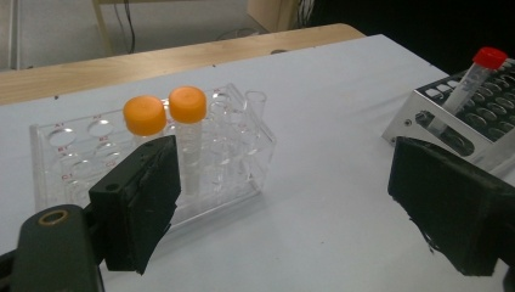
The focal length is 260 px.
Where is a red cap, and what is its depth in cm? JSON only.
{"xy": [491, 57], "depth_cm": 22.7}
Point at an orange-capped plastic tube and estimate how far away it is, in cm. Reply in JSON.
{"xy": [143, 108], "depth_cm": 13.6}
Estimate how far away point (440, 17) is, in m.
0.917
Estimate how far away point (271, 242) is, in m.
0.224
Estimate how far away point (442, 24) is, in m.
0.914
